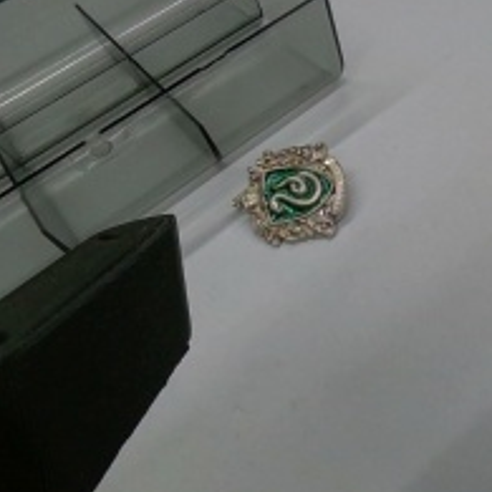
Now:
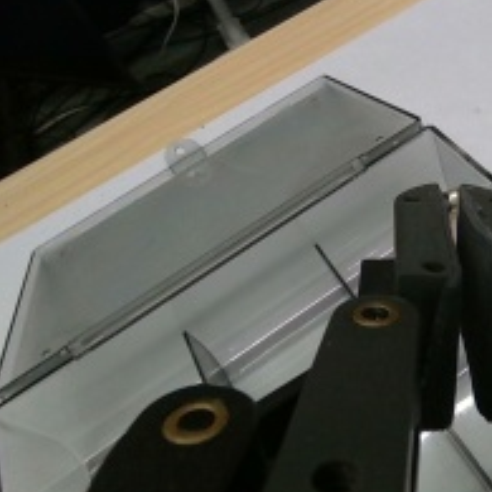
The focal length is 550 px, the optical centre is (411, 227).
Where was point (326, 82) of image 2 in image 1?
out of view
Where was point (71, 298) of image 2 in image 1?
out of view
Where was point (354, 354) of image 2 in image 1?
on the gripper
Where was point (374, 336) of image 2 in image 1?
on the gripper
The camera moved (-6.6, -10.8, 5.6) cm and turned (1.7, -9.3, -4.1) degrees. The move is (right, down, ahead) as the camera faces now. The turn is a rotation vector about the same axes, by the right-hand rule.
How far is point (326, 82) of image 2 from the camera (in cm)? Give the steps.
In image 1: out of view, so can't triangulate
Depth by eye ≈ 30.7 cm
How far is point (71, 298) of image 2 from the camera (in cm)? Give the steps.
In image 1: out of view, so can't triangulate
Depth by eye ≈ 24.6 cm
